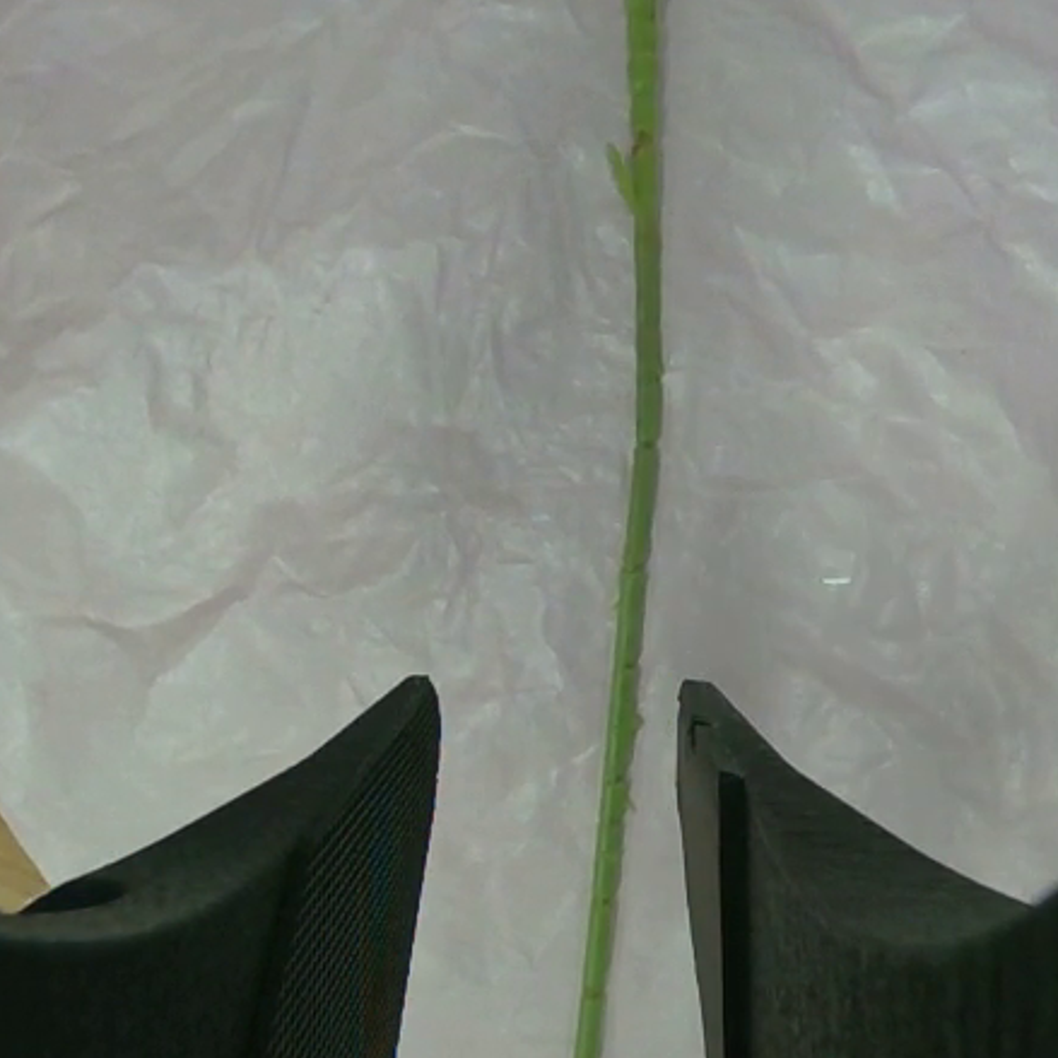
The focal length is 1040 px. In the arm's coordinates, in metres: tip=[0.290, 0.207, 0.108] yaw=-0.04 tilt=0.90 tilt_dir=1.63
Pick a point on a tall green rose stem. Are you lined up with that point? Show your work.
Tall green rose stem: at (635, 165)
Where the gripper would land if it went straight down: (625, 668)
Offset right in the image ≈ 0.004 m
Offset up in the image ≈ 0.112 m
Image right, in the arm's axes = (cos(yaw), sin(yaw)) = (cos(-0.04), sin(-0.04)) = (0.999, -0.040)
Image up, in the arm's axes = (-sin(yaw), cos(yaw)) = (0.040, 0.999)
Move = offset right * image right + offset up * image up = 0.004 * (0.999, -0.040) + 0.112 * (0.040, 0.999) = (0.008, 0.112) m
New position = tip + move = (0.290, 0.207) + (0.008, 0.112) = (0.298, 0.319) m
Distance to move = sqrt(0.008^2 + 0.112^2) = 0.112 m
Lined up (within 0.02 m)? 0.112 >= 0.02, so no
